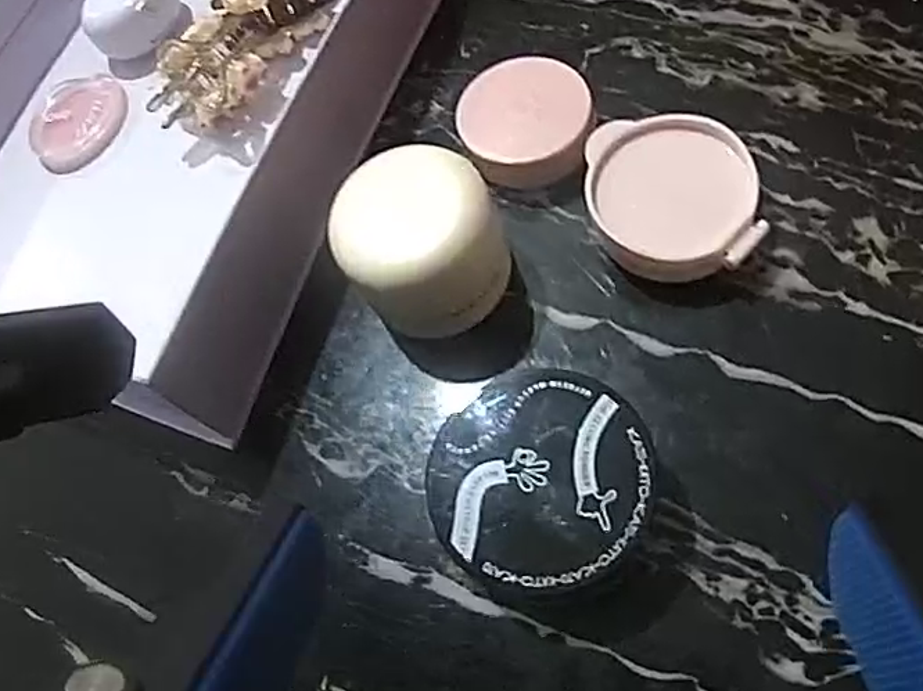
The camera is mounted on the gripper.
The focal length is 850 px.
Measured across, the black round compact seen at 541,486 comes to 65 mm.
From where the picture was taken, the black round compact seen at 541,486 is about 235 mm away.
